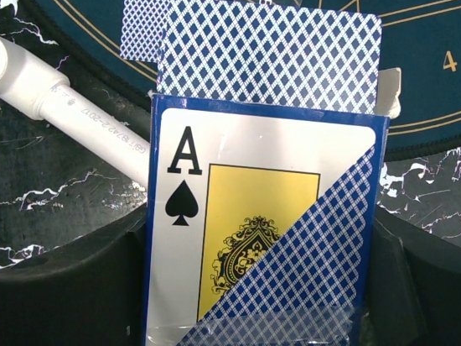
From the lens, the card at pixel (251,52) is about 101 millimetres away.
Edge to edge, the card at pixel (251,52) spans 28 millimetres.
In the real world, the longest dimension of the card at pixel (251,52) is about 61 millimetres.
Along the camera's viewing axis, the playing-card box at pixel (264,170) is 101 millimetres out.
